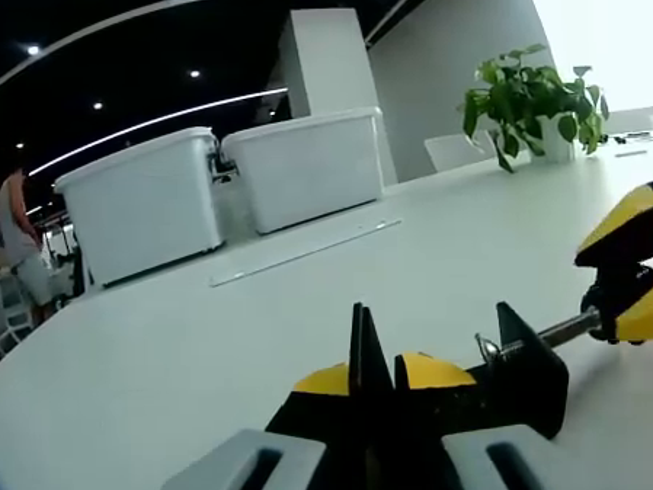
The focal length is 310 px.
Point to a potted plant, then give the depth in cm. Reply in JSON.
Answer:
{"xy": [535, 102], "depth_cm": 52.5}

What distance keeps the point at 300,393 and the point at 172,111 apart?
5.433 metres

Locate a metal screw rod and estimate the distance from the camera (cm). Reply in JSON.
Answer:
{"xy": [567, 327], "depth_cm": 7.5}

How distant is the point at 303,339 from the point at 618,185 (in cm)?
45.3

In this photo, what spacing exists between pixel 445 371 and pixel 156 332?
0.297 meters

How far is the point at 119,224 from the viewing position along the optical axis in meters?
0.598

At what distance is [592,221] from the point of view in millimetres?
218

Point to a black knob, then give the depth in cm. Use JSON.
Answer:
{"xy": [618, 295], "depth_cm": 6.9}

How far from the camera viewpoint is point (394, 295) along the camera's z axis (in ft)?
0.765

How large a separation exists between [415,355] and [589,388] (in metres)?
0.076

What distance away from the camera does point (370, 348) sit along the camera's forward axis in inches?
3.79

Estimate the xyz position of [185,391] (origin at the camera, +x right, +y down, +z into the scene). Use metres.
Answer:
(-0.095, 0.096, 0.168)

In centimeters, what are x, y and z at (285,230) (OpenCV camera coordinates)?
(-9.8, -3.3, 73.0)

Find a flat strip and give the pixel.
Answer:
(304, 250)

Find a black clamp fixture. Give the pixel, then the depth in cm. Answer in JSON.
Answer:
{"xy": [521, 370], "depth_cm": 7.6}

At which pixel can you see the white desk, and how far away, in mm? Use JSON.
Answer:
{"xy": [345, 272], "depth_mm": 319}

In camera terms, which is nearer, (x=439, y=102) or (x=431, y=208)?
(x=431, y=208)

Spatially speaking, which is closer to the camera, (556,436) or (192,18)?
(556,436)

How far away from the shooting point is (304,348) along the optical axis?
193 mm

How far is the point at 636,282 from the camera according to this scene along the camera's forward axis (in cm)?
6.5

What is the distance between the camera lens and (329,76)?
2671 mm

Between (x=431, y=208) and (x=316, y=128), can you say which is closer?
(x=431, y=208)

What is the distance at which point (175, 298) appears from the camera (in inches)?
15.15
